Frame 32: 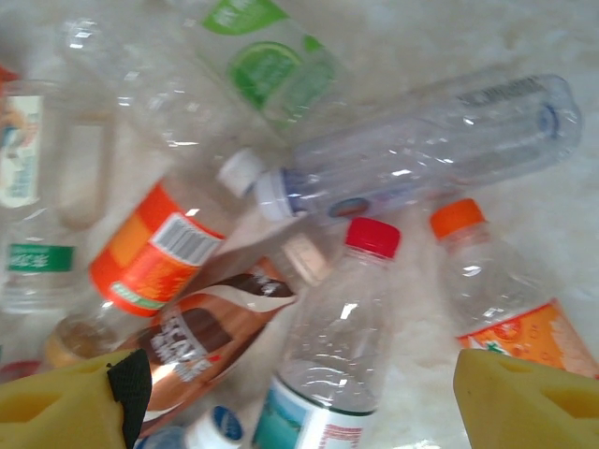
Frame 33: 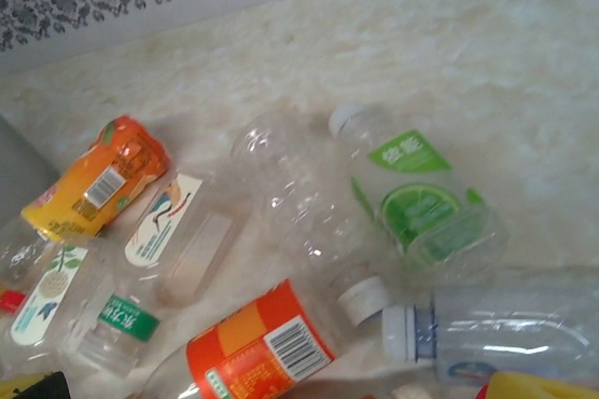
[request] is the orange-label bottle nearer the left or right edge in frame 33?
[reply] left
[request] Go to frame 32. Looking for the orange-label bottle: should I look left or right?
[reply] left
